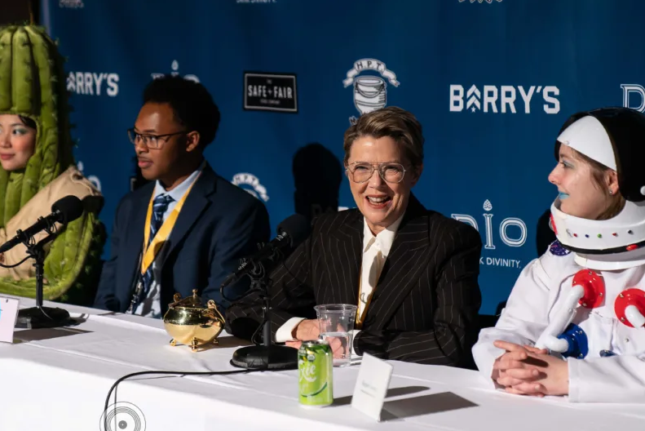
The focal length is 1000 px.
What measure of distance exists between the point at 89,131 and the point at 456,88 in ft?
6.89

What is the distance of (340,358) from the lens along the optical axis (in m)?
2.40

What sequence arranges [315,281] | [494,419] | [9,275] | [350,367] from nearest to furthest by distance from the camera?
[494,419], [350,367], [315,281], [9,275]

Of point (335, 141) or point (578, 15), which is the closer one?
point (578, 15)

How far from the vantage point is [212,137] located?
3801 millimetres

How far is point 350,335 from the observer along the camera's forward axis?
94.0 inches

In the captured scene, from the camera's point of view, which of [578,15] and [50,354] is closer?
[50,354]

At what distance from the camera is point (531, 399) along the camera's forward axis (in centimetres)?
206

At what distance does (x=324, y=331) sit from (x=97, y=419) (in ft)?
1.82

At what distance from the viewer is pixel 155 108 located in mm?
3668

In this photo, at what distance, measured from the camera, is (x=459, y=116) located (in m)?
3.82

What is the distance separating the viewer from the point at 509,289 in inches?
150

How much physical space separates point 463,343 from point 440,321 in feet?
0.31

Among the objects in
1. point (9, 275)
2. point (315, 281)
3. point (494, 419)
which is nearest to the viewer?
point (494, 419)

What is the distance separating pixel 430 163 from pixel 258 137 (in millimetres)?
876

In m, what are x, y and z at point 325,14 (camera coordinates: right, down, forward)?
(0.01, -0.84, 4.16)

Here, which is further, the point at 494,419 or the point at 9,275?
the point at 9,275

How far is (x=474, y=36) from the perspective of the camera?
376cm

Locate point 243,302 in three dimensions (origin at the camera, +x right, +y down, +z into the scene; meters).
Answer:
(-0.22, 0.24, 2.81)

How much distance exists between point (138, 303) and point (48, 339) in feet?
3.10

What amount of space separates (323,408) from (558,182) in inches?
30.6

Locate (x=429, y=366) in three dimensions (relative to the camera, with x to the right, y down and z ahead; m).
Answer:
(0.25, 0.36, 2.37)

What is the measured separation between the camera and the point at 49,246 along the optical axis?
3.74 meters
